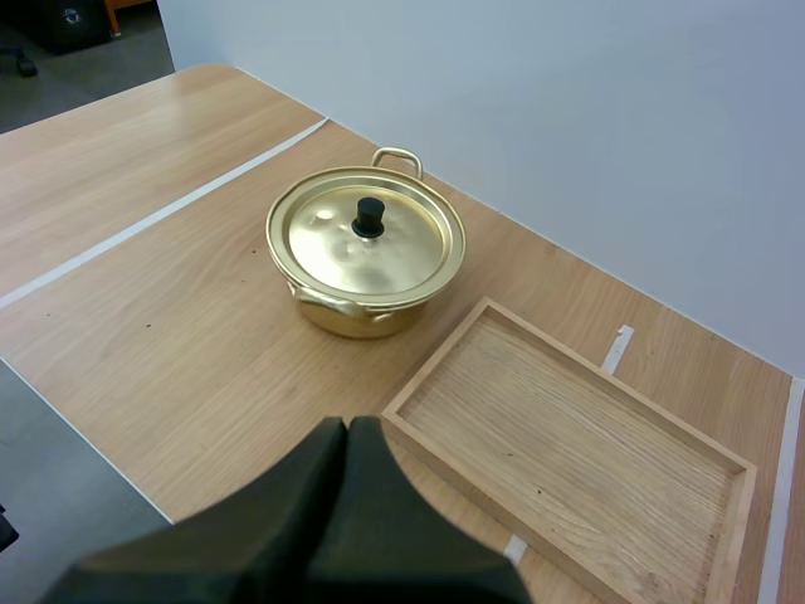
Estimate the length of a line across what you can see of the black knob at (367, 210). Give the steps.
Physical span ≈ 3.4 cm
Opposite edges: (367, 196), (367, 238)
Span in pixels = 238 - 196 = 42 px
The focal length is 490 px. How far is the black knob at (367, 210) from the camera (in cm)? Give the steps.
Depth = focal length × physical span / span in pixels = 490 × 3.4 / 42 = 39.7 cm
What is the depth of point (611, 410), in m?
0.418
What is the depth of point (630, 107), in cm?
42.8
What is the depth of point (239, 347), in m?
0.414
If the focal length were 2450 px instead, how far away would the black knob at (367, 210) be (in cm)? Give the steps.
Depth = focal length × physical span / span in pixels = 2450 × 3.4 / 42 = 198.3 cm
